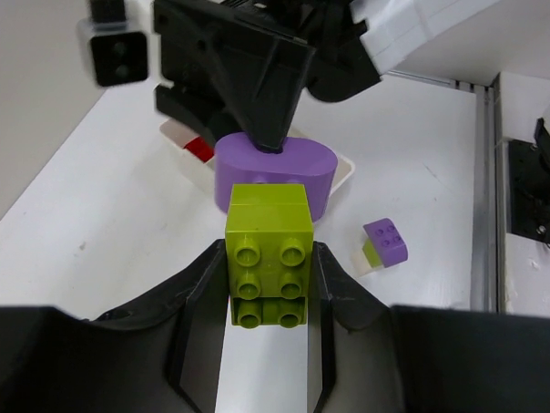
- the depth at the spot at pixel (x=251, y=268)?
(A) 300 mm
(B) 454 mm
(C) 199 mm
(D) 131 mm
- (D) 131 mm
- which of the spot at pixel (x=168, y=296) and the spot at pixel (x=352, y=5) does the camera see from farther away
(A) the spot at pixel (x=352, y=5)
(B) the spot at pixel (x=168, y=296)
- (A) the spot at pixel (x=352, y=5)
- Could you estimate how far the spot at pixel (x=407, y=116) is from the camera?
(A) 421 mm
(B) 1715 mm
(C) 1074 mm
(D) 673 mm
- (D) 673 mm
- Q: distance between the spot at pixel (x=527, y=14) and the spot at pixel (x=251, y=268)?
(A) 768 mm
(B) 1511 mm
- (A) 768 mm
- Tell me the distance from the camera to the spot at pixel (x=52, y=116).
(A) 246 mm
(B) 594 mm
(C) 382 mm
(D) 158 mm
- (B) 594 mm
- Under 1000 mm from the camera, the spot at pixel (x=527, y=14)?
(A) No
(B) Yes
- (B) Yes
- What's the depth of the spot at pixel (x=149, y=194) in this frame?
(A) 394 mm
(B) 835 mm
(C) 574 mm
(D) 1215 mm
- (C) 574 mm
- Estimate, in the real 3D scene, the distance from the spot at pixel (x=52, y=116) to the spot at pixel (x=352, y=5).
(A) 527 mm
(B) 820 mm
- (A) 527 mm
